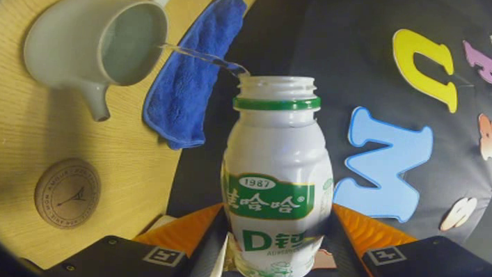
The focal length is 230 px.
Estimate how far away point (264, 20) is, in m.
0.605
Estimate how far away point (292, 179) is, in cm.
9.9
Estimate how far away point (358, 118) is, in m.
0.511
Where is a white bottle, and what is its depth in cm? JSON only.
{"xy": [277, 182], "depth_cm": 9.9}
